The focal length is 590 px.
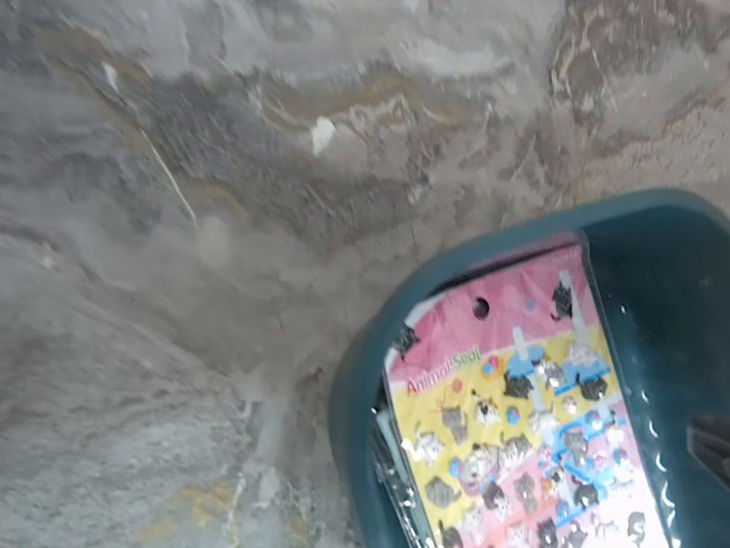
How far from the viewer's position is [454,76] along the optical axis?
23.4 cm

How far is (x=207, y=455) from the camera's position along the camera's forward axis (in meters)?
0.193

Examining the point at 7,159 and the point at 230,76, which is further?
the point at 230,76

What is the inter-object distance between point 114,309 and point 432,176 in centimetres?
11.2

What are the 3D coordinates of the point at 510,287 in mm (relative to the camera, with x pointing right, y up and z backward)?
(54, -5, -212)

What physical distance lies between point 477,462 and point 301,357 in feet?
0.229

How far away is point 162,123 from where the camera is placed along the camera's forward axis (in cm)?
20.1

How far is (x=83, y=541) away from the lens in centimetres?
18.2

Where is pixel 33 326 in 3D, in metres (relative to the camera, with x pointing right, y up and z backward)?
(-0.087, -0.014, -0.185)

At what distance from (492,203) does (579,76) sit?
7.4cm

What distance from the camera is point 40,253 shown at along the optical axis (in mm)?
188

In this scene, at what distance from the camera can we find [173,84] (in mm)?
203

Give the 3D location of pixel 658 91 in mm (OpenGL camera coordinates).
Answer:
(141, 83, -267)

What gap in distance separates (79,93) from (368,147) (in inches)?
3.34

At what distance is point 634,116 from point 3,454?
10.22 inches

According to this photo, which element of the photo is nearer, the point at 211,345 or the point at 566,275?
the point at 211,345

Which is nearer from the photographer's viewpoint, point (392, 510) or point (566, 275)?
point (392, 510)

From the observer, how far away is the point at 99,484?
185mm

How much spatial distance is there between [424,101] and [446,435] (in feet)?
0.381

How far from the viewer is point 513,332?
21.1 centimetres

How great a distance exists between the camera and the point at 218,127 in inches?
8.09
